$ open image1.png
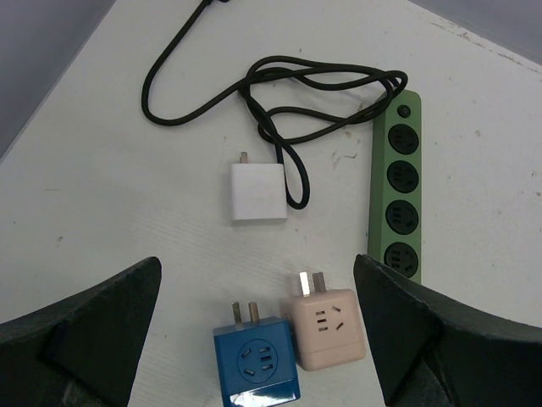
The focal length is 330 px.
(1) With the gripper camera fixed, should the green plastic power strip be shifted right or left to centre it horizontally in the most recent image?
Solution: left
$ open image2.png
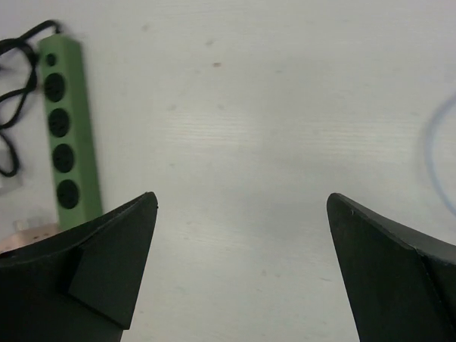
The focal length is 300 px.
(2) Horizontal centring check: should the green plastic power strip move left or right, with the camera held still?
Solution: right
